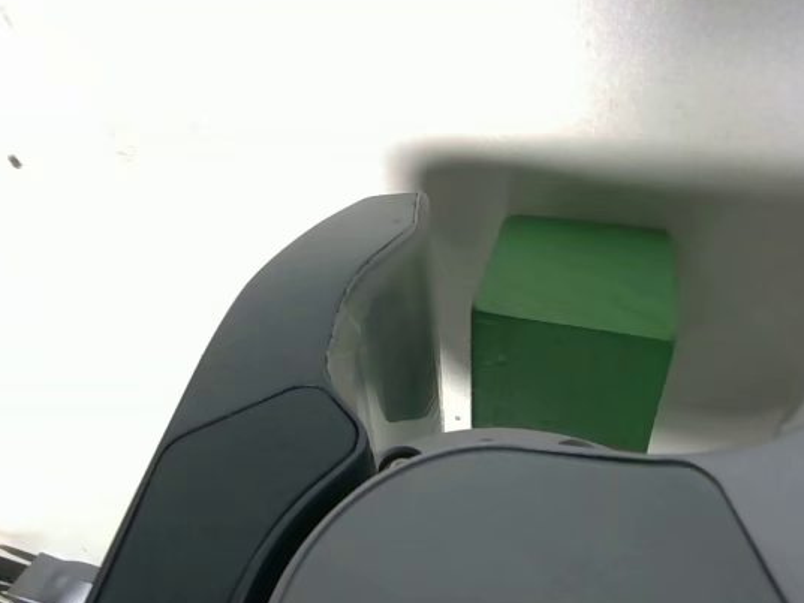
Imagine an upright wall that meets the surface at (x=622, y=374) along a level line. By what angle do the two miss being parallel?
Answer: 74 deg
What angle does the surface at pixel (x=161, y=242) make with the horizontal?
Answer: 0 deg
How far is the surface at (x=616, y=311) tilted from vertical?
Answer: 7 deg
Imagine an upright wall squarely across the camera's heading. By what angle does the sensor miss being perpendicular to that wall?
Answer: 44 deg
